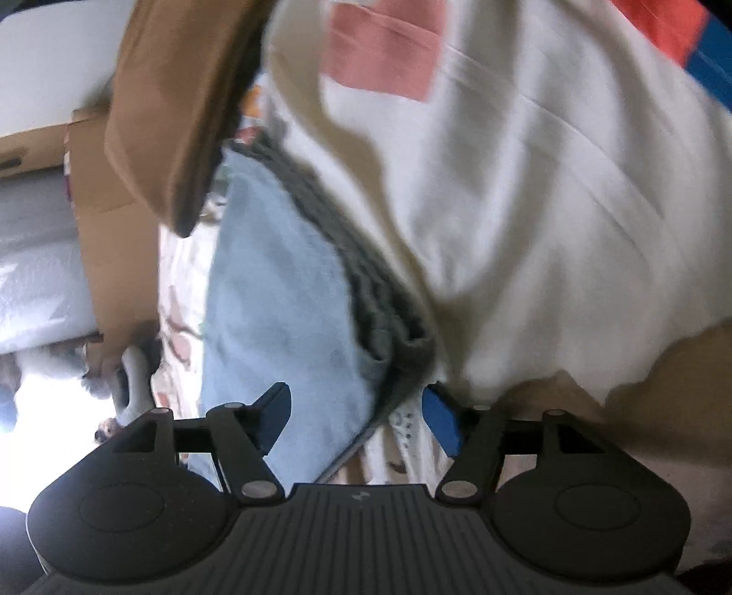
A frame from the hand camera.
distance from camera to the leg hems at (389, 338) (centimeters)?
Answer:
14.0 cm
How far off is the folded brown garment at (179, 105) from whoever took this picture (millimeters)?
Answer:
212 mm
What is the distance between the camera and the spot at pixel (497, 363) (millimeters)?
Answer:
117 mm
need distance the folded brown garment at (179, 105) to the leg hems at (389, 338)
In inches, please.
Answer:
10.0 in
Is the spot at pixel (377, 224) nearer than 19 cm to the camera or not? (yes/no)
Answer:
yes
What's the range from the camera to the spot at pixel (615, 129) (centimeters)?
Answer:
6.3 cm
